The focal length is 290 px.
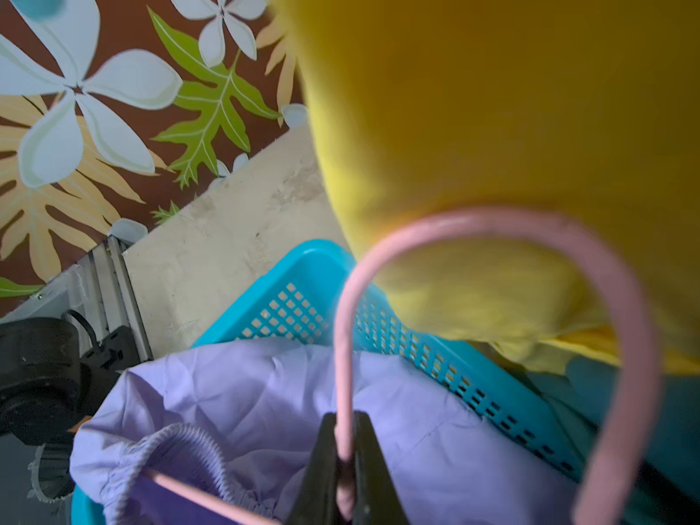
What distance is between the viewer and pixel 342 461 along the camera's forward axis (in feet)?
0.251

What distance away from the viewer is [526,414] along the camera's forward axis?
179 millimetres

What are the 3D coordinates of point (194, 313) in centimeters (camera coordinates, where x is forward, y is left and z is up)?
(39.5, 21.1, -6.4)

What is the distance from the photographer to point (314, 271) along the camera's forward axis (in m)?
0.275

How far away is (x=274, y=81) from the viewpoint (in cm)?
55.4

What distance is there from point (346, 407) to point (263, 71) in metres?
0.601

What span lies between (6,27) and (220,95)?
9.75 inches

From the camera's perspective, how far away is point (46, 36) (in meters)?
0.349

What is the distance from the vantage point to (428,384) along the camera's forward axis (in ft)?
0.768

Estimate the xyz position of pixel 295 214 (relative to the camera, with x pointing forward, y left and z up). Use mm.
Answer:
(446, 83, 69)

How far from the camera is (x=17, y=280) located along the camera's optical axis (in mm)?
465

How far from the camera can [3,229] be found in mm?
420

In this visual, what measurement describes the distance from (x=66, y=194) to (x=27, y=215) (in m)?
0.056

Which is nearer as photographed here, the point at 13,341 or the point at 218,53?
the point at 13,341

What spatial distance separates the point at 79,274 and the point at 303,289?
0.456 m

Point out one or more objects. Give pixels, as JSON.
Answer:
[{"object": "pink hanger", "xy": [345, 318]}]

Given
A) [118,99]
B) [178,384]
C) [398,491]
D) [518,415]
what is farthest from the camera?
[118,99]

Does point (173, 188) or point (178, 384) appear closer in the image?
point (178, 384)
